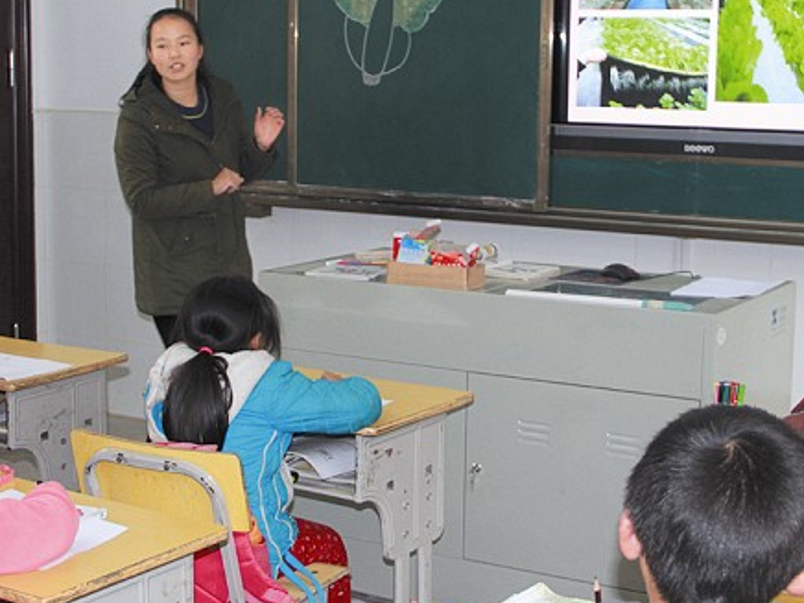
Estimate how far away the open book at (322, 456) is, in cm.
336.3
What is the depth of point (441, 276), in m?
3.965
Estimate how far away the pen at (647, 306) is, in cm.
367.6
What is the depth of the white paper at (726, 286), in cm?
397.5
